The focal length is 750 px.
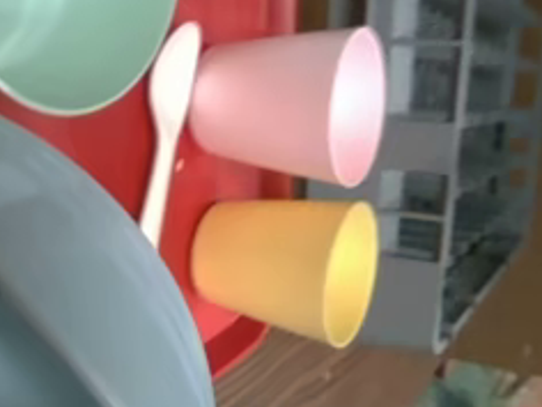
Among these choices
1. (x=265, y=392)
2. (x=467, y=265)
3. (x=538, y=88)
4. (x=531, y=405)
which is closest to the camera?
(x=265, y=392)

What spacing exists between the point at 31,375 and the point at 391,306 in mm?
426

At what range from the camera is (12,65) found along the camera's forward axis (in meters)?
0.243

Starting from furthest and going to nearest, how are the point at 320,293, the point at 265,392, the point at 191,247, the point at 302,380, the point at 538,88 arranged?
1. the point at 538,88
2. the point at 302,380
3. the point at 265,392
4. the point at 191,247
5. the point at 320,293

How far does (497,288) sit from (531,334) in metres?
0.074

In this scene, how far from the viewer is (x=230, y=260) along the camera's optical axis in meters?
0.378

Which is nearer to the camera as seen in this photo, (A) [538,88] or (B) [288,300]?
(B) [288,300]

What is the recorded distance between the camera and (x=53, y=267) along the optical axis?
72 mm

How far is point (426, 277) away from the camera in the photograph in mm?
517

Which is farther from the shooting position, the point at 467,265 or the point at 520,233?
the point at 520,233

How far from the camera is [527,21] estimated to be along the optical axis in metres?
0.887

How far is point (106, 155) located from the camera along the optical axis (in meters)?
0.322

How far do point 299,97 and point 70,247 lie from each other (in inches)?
10.24

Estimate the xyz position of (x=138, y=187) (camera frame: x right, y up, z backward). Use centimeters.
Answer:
(-6.2, 0.7, -34.5)

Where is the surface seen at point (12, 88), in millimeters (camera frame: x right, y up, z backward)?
(-79, 35, -224)

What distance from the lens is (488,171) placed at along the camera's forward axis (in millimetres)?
798

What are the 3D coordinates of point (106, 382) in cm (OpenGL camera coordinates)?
(-1.5, -1.6, -6.6)

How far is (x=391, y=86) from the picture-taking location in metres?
0.509

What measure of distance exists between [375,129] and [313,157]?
0.205ft

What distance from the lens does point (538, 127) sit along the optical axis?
0.963 metres

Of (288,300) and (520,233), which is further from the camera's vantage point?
(520,233)

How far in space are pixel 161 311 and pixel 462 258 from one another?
594mm

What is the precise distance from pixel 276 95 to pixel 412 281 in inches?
9.04
